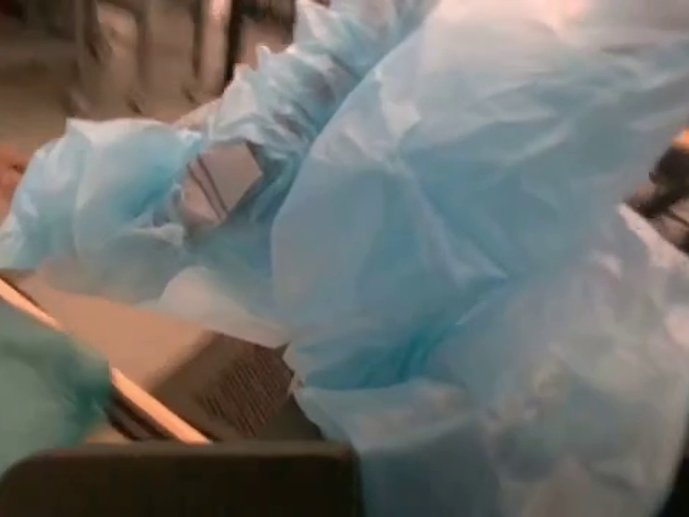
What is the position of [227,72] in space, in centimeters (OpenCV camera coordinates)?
(-94.2, -149.1, 368.1)

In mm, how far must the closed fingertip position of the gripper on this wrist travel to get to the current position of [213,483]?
75

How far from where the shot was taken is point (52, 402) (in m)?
0.366

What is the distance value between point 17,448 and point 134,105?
3290 mm

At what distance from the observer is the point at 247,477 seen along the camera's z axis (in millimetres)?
35

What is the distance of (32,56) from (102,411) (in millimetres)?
2962

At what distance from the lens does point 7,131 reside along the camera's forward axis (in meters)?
2.457

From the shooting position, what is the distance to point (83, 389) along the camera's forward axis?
37.4 centimetres

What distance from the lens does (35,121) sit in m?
2.640

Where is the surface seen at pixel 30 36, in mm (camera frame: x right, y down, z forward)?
(-1917, -1356, 2719)

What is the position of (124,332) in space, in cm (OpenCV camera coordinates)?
(-72.2, 24.2, 147.8)

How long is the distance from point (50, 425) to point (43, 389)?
1.30 inches

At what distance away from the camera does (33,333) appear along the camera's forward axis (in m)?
0.400

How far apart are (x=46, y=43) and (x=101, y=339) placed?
223.7cm

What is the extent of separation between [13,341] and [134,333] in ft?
3.853

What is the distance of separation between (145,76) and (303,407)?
11.628 feet

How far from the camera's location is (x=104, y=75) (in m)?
3.309

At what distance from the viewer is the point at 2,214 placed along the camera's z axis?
6.059ft

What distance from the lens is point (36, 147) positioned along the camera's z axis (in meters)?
2.390
